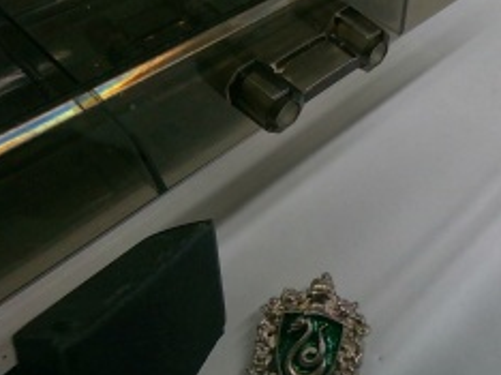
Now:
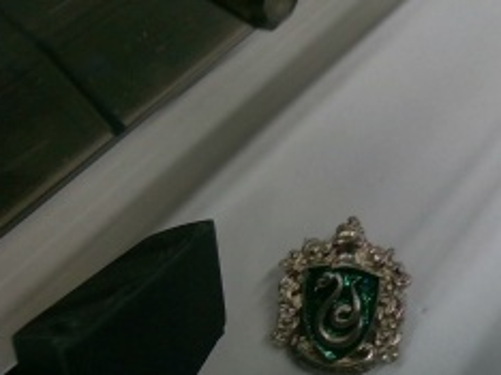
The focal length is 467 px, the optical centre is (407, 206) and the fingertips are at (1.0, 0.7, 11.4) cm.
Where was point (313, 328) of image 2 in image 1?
[283, 366]
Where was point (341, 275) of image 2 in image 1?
[311, 321]
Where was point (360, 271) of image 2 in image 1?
[328, 318]
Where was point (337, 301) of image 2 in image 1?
[305, 343]
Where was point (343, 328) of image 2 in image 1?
[308, 367]
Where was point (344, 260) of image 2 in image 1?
[315, 308]
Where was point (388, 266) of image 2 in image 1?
[351, 317]
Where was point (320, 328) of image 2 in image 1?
[288, 366]
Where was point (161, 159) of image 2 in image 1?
[170, 213]
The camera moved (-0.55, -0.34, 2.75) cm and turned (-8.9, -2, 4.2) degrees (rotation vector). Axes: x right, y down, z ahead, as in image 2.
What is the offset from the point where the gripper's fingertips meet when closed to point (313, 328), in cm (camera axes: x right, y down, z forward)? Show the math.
Same point in image 1: (283, 366)
Lens distortion: small
Corrected for the turn = (283, 366) rotated by (8.9, 2, -4.2) degrees = (314, 295)
Shift in y = 295 - 328 = -33 px
Pixels from centre = 295 - 206 = 89 px
Depth = (focal length * move down - pixels from centre * move ahead) / shift = (467 * (-0.34) - 89 * 2.75) / (-33) = (-158.78 - 244.75) / (-33) = -403.53 / (-33) = 12.2 cm
Right of the camera = (x - centre x) * depth / focal length = (313 - 407) * 12.2 / 467 = -2.5 cm
Down from the camera = (y - centre y) * depth / focal length = (328 - 206) * 12.2 / 467 = 3.2 cm
Offset = (right, down, depth) - fingertips = (-2.5, 3.2, 12.2) - (1.0, 0.7, 11.4) = (-3.5, 2.5, 0.8) cm
Between the fingers? no
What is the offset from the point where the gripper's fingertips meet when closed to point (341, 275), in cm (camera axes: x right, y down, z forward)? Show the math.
Same point in image 1: (311, 321)
Lens distortion: small
Corrected for the turn = (311, 321) rotated by (8.9, 2, -4.2) degrees = (336, 252)
Shift in y = 252 - 275 = -23 px
Pixels from centre = 252 - 206 = 46 px
Depth = (focal length * move down - pixels from centre * move ahead) / shift = (467 * (-0.34) - 46 * 2.75) / (-23) = (-158.78 - 126.5) / (-23) = -285.28 / (-23) = 12.4 cm
Right of the camera = (x - centre x) * depth / focal length = (341 - 407) * 12.4 / 467 = -1.8 cm
Down from the camera = (y - centre y) * depth / focal length = (275 - 206) * 12.4 / 467 = 1.8 cm
Offset = (right, down, depth) - fingertips = (-1.8, 1.8, 12.4) - (1.0, 0.7, 11.4) = (-2.8, 1.1, 1.0) cm
Between the fingers? maybe
